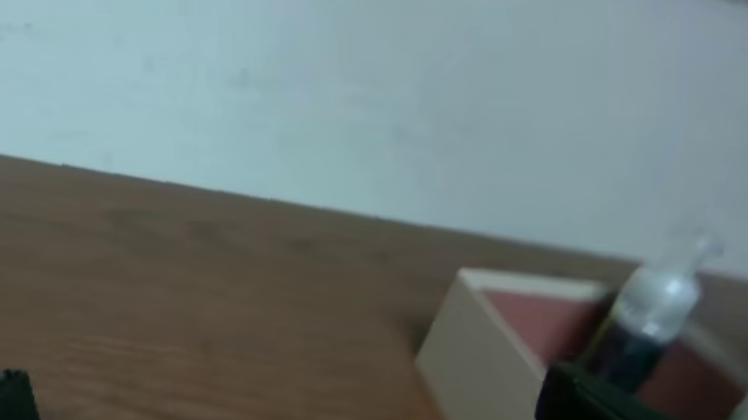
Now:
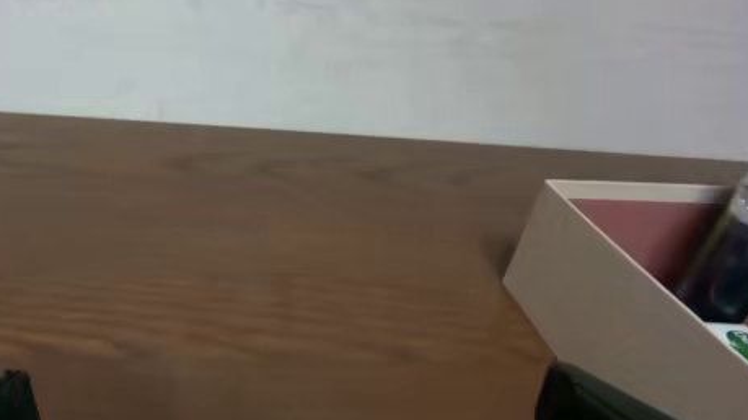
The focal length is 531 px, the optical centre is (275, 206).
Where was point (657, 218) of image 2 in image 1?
[553, 315]
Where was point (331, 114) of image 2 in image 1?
[269, 183]
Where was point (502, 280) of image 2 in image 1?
[415, 361]
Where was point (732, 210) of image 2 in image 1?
[615, 312]
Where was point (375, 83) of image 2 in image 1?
[313, 159]
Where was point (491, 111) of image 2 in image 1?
[417, 196]
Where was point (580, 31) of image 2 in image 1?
[499, 134]
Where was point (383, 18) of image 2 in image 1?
[326, 100]
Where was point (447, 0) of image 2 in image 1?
[385, 92]
